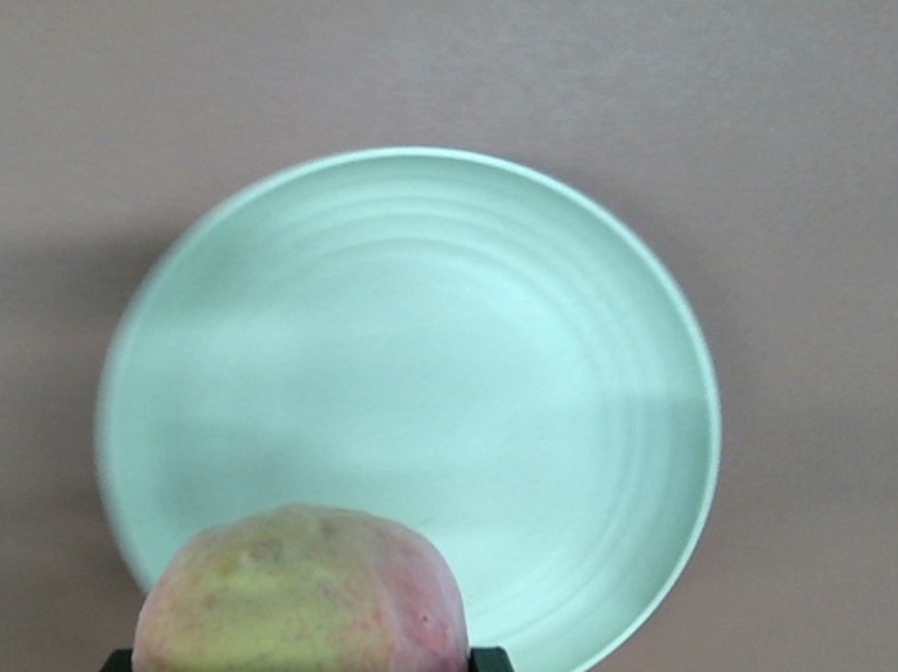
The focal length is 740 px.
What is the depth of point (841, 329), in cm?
27.3
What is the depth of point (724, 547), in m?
0.302
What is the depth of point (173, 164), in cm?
26.4
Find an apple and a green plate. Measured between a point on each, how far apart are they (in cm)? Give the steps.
Apple: at (302, 650), depth ≈ 12.6 cm
Green plate: at (416, 336), depth ≈ 27.5 cm
Gap in the image plane ≈ 7.7 cm
Depth gap = 27.5 - 12.6 = 14.9 cm
Straight-line distance = √(gap in the image plane² + depth gap²) = √(7.7² + 14.9²) = 16.8 cm
